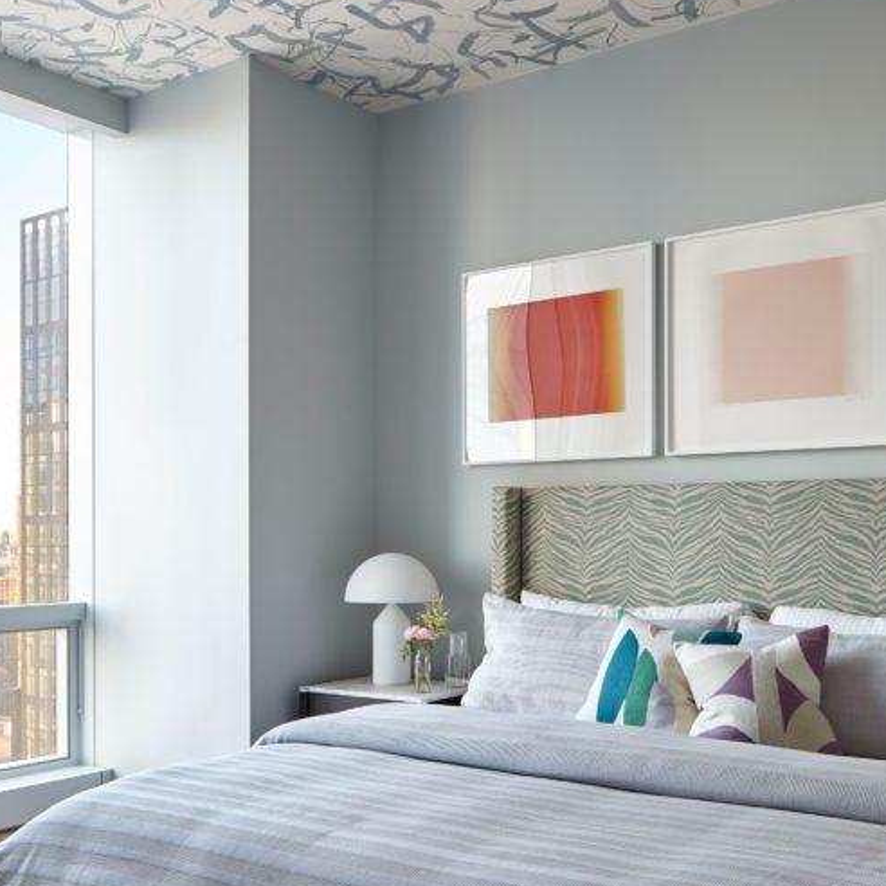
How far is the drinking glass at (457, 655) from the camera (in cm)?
435.2
